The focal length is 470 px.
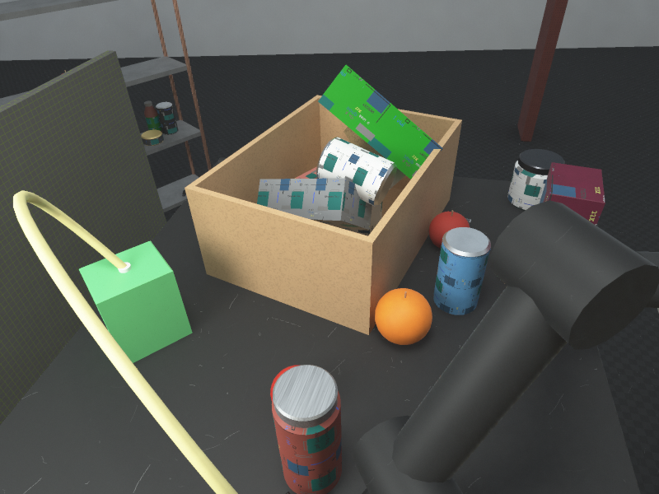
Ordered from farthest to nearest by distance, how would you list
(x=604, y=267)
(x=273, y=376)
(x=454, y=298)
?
(x=454, y=298) > (x=273, y=376) > (x=604, y=267)

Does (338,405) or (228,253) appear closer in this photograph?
(338,405)

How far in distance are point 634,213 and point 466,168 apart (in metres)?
0.73

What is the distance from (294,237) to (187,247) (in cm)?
30.3

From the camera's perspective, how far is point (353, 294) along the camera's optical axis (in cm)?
64.4

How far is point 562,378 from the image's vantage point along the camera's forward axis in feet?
2.02

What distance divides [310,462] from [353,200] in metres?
0.39

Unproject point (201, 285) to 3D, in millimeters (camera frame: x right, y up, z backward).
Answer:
(-211, -63, -772)

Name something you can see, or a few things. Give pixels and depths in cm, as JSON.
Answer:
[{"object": "box", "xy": [317, 201], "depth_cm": 71.0}, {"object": "jar", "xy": [308, 429], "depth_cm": 42.1}]

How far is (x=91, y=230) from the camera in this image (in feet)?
3.31

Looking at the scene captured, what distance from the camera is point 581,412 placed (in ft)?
1.89

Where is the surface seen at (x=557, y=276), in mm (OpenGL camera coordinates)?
(135, -17, -279)

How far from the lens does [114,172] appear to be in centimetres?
106.2

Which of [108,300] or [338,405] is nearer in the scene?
[338,405]

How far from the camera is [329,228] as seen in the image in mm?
600

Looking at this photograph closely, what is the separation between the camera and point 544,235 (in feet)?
0.96

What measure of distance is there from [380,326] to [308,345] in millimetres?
109

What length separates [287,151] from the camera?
2.952 feet
